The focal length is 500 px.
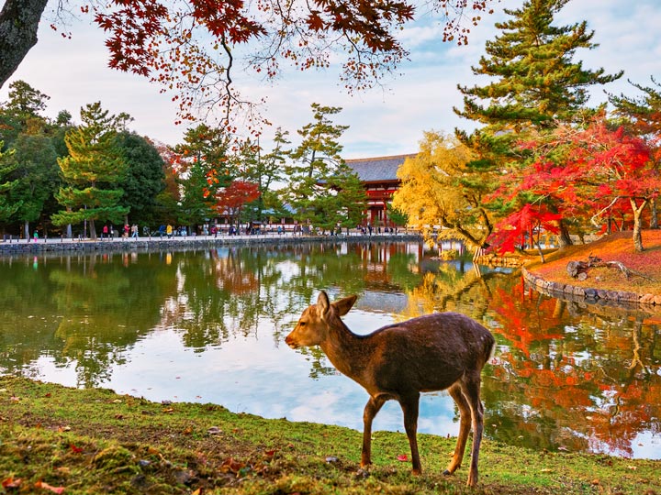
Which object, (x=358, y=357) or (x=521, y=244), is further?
(x=521, y=244)

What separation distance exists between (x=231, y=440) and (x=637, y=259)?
1811 centimetres

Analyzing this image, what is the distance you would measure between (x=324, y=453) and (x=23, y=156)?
36.2 metres

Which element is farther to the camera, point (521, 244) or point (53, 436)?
point (521, 244)

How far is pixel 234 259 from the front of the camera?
2967 centimetres

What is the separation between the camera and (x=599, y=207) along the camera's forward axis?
2173 cm

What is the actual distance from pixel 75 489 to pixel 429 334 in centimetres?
237

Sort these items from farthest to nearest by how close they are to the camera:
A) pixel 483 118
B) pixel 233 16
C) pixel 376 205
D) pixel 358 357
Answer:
pixel 376 205 > pixel 483 118 > pixel 233 16 > pixel 358 357

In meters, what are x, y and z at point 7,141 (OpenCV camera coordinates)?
(-23.21, -7.63, 36.03)

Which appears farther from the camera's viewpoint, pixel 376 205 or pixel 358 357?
pixel 376 205

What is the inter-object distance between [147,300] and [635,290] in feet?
49.9

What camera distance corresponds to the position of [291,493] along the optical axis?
2.56m

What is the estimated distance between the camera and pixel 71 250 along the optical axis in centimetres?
3169

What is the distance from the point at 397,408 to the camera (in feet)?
23.2

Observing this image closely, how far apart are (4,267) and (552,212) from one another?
24973mm

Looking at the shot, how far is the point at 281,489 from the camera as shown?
261 centimetres

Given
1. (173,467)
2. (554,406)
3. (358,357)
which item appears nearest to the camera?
(173,467)

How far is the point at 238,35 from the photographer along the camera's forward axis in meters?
5.80

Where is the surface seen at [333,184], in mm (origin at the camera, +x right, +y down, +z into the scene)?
(298, -5825, 46406)

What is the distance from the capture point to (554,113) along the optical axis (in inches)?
944

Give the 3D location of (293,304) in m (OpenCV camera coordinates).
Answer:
(-1.11, 1.71, 14.92)

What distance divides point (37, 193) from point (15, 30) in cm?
3534

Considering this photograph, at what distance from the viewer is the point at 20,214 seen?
33.5 metres
